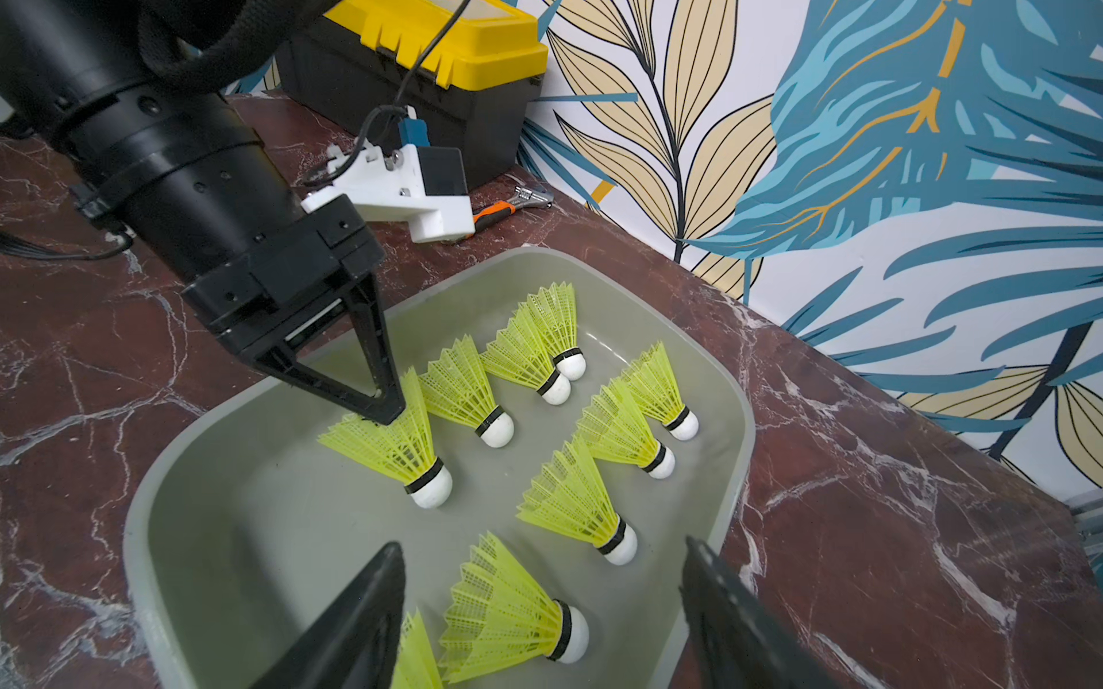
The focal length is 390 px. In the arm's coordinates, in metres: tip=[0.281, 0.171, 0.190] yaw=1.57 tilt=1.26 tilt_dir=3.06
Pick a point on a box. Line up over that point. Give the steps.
Box: pixel (138, 537)
Where the gripper would land: (473, 656)
Gap right in the picture ~ -0.153 m
Gap up in the picture ~ 0.030 m
Picture right, in the arm's axes = (cos(yaw), sin(yaw)) = (cos(1.57), sin(1.57)) = (0.001, 1.000)
Picture up, in the arm's axes = (-sin(yaw), cos(yaw)) = (-1.000, 0.001)
Move = gap right * picture right + gap up * picture up = -0.153 * (0.001, 1.000) + 0.030 * (-1.000, 0.001) = (-0.030, -0.153) m
Goal = tip + move = (0.281, 0.171) + (-0.030, -0.153) = (0.251, 0.018) m
Distance to move = sqrt((-0.030)**2 + (-0.153)**2) = 0.156 m
Lined up before moving (within 0.02 m)? 0.156 >= 0.02, so no
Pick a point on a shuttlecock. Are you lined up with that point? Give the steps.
Shuttlecock: pixel (405, 453)
Where the gripper would land: (473, 656)
Gap right in the picture ~ -0.056 m
Gap up in the picture ~ 0.096 m
Picture right, in the arm's axes = (cos(yaw), sin(yaw)) = (cos(1.57), sin(1.57)) = (0.001, 1.000)
Picture up, in the arm's axes = (-sin(yaw), cos(yaw)) = (-1.000, 0.001)
Move = gap right * picture right + gap up * picture up = -0.056 * (0.001, 1.000) + 0.096 * (-1.000, 0.001) = (-0.096, -0.056) m
Goal = tip + move = (0.281, 0.171) + (-0.096, -0.056) = (0.185, 0.115) m
Distance to move = sqrt((-0.096)**2 + (-0.056)**2) = 0.111 m
Lined up (within 0.02 m)? 0.111 >= 0.02, so no
